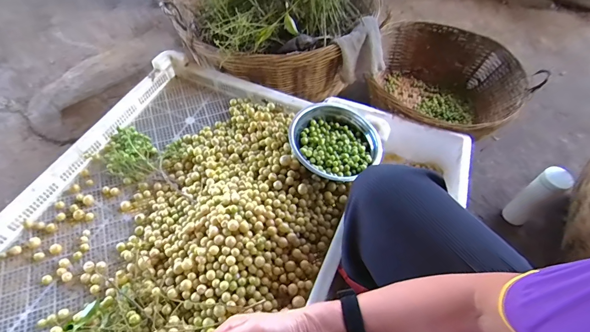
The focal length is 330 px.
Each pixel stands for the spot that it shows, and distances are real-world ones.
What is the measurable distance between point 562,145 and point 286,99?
855mm

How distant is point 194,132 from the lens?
755mm

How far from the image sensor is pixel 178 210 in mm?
630

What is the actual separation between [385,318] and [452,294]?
81 millimetres

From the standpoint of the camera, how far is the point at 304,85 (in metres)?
0.874

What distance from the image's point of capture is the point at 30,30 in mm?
1369

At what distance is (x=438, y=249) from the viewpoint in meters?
0.436

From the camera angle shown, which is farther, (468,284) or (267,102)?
(267,102)

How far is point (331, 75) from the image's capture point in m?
0.873

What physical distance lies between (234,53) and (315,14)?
0.214m

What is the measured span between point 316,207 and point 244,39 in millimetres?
438

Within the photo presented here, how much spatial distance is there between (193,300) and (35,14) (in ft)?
5.198

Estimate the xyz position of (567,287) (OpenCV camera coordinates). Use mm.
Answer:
(221, 98, 271)

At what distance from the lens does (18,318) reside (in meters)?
0.534

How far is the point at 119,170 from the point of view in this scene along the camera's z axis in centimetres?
67.1

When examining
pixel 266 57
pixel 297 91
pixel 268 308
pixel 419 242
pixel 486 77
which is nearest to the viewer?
pixel 419 242

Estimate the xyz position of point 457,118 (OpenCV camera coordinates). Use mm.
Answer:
(526, -153, 1078)

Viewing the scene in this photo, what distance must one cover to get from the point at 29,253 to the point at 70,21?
1249 millimetres

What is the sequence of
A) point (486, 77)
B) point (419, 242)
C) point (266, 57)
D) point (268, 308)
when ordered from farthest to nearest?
point (486, 77) → point (266, 57) → point (268, 308) → point (419, 242)

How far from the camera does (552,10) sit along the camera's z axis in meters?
1.183

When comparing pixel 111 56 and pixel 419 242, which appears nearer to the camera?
pixel 419 242

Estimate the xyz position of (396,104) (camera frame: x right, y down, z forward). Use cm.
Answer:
(28.5, -17.2, 93.7)

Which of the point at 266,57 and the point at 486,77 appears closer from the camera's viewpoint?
the point at 266,57
